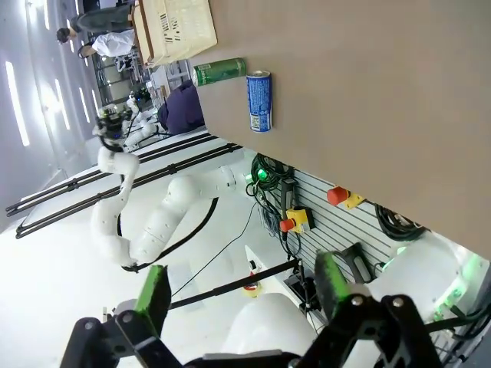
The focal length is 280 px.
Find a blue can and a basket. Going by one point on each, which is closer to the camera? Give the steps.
Blue can: pixel (259, 88), depth ~ 56.0 cm
Basket: pixel (176, 28), depth ~ 68.7 cm
Depths: 56.0 < 68.7
Closer to the camera: blue can
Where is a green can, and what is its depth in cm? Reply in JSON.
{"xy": [210, 73], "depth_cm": 61.9}
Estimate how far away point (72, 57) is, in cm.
501.6
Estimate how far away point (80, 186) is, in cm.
160.9
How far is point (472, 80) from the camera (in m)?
0.20
